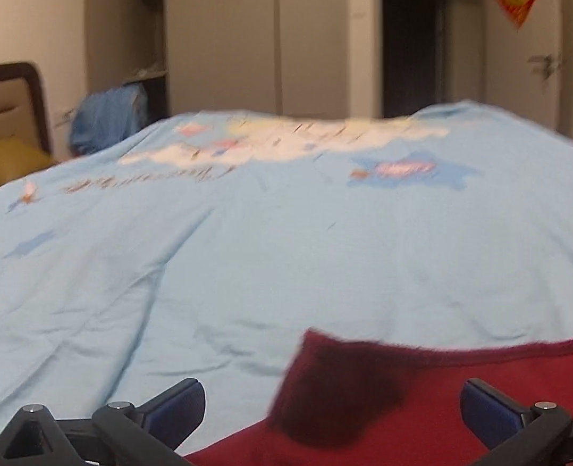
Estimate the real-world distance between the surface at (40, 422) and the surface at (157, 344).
23.3 cm.

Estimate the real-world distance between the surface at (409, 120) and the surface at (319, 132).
39.1 cm.

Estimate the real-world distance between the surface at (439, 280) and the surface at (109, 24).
331.3 cm.

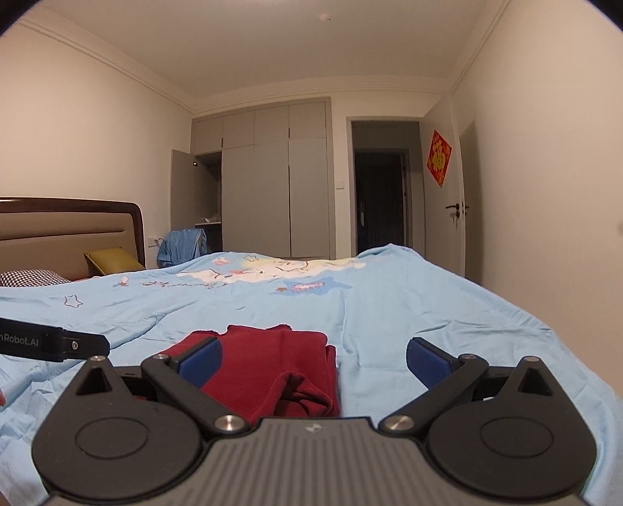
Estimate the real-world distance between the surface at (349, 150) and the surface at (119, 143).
246.3 cm.

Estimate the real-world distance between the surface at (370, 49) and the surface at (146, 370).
326.1 cm.

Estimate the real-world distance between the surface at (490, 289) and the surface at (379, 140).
268.8 cm.

